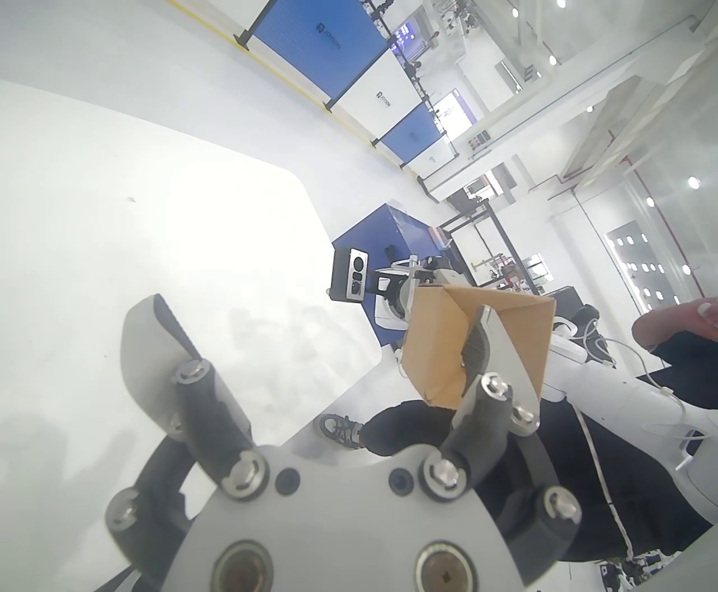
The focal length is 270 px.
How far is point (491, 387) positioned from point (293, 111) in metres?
3.38

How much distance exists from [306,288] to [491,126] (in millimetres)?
6120

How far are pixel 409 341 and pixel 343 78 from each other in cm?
408.3

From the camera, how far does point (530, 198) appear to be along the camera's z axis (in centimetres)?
631.5

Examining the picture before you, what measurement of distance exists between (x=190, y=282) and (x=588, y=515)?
2.924 ft

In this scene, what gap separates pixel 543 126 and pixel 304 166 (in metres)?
4.83

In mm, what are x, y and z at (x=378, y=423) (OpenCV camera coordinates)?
(124, 531, 1106)

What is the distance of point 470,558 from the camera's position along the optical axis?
46mm

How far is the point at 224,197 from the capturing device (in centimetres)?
52.4

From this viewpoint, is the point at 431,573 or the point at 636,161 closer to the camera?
the point at 431,573

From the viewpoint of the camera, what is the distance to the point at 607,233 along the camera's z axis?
553.0 centimetres

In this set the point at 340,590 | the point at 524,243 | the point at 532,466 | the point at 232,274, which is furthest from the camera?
the point at 524,243

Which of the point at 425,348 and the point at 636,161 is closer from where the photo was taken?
the point at 425,348

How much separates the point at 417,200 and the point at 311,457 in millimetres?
5098

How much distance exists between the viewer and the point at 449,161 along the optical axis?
5582mm

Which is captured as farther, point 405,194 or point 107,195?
point 405,194

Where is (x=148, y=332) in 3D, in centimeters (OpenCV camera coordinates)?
(-6.0, 1.1, 7.8)

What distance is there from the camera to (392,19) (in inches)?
165.21

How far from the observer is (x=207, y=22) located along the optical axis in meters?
2.15

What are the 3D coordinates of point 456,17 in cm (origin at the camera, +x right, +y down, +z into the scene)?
(197.2, -512.4, 454.9)

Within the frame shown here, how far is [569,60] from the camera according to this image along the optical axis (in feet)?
12.86

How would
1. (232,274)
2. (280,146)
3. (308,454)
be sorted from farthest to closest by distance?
1. (280,146)
2. (308,454)
3. (232,274)

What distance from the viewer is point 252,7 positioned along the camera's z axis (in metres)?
2.27
